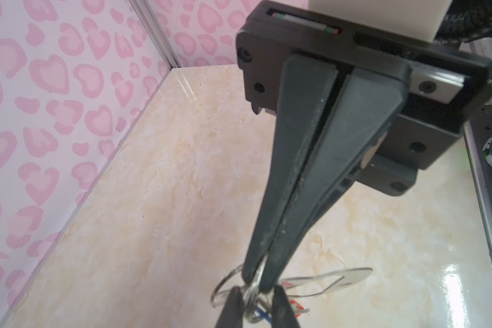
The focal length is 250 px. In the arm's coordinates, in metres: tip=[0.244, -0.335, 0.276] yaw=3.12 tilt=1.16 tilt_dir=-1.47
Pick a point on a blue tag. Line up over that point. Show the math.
Blue tag: at (264, 314)
Spot straight below the gripper: (252, 301)
Gap right in the image ≈ 0.005 m
Gap up in the image ≈ -0.005 m
Image right, in the arm's axes = (cos(yaw), sin(yaw)) = (cos(3.12), sin(3.12)) = (-1.000, 0.022)
Image up, in the arm's axes = (-sin(yaw), cos(yaw)) = (-0.022, -1.000)
Move = gap right · image right + gap up · image up = 0.005 · (-1.000, 0.022) + (-0.005) · (-0.022, -1.000) = (-0.005, 0.005) m
Goal = tip + move = (0.244, -0.335) + (-0.005, 0.005) = (0.239, -0.330) m
Distance to move = √((-0.005)² + 0.005²) = 0.007 m
Lined up before moving (within 0.02 m)? 0.007 < 0.02, so yes
